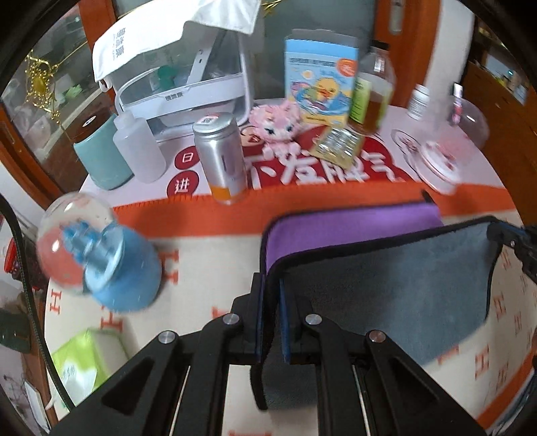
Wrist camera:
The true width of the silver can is 4.9 cm.
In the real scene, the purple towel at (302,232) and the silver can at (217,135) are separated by 14.6 cm, point to point.
